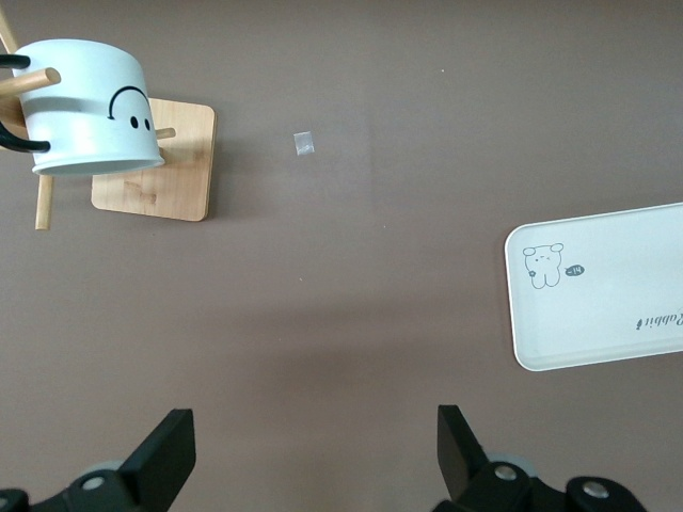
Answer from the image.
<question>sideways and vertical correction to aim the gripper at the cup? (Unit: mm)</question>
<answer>Move 175mm left and 150mm up to align with the cup.</answer>
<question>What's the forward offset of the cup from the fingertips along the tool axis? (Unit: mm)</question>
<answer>That'd be 145mm.</answer>
